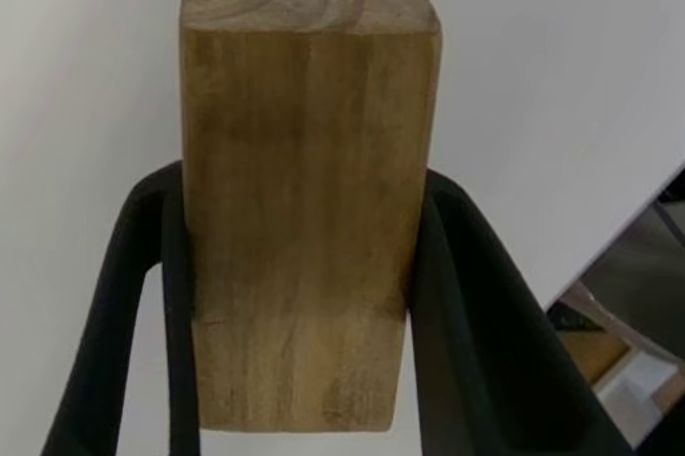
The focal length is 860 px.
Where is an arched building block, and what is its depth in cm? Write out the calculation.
Pixel: (307, 192)
Endpoints: (184, 196), (423, 196)
Size in the image = 423 - 184 = 239 px
Actual size ≈ 2.8 cm
Depth = focal length * actual size / size in the image = 860 * 2.8 / 239 = 10.1 cm
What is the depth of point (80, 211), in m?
0.251
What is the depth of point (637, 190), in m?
0.260
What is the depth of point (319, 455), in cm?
30.6
